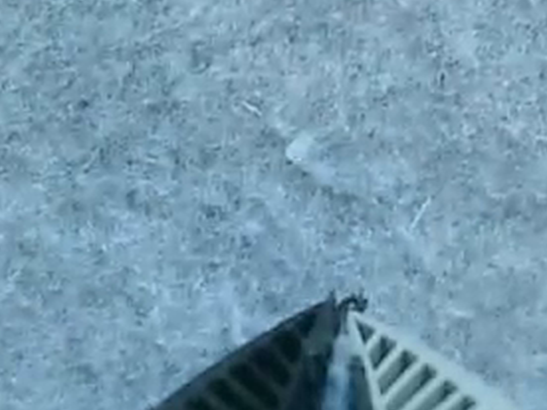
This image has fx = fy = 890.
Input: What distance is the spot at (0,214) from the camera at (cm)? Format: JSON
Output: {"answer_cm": 19.5}
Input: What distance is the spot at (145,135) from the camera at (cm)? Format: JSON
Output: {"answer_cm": 18.5}
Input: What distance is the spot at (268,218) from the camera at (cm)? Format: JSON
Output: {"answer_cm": 17.2}
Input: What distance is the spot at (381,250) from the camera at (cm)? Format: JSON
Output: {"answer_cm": 16.3}
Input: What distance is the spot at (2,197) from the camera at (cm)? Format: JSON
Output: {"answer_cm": 19.5}
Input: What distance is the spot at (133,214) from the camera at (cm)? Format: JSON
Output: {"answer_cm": 18.3}
